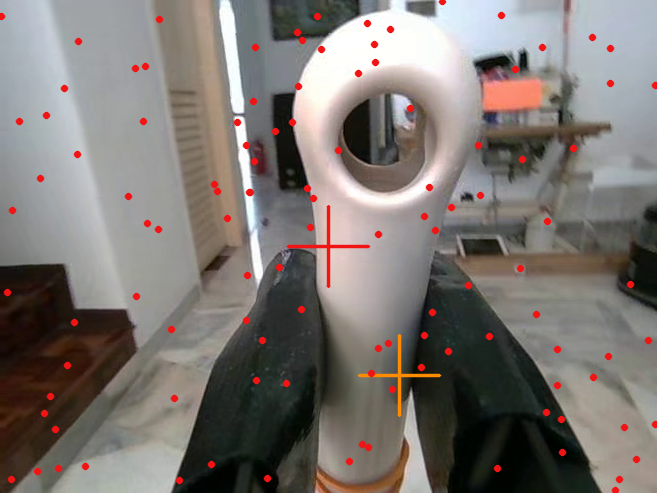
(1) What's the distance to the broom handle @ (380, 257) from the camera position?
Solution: 6.6 cm
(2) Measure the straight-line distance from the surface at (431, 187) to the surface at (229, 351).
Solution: 4.2 cm
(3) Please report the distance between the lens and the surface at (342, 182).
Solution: 6.3 cm
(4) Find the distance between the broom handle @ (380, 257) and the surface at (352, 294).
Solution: 0.8 cm
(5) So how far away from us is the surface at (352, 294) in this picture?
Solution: 6.9 cm
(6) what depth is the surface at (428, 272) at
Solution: 7.3 cm
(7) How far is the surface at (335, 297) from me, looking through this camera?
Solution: 7.1 cm
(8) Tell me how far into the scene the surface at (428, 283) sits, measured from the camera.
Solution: 8.1 cm
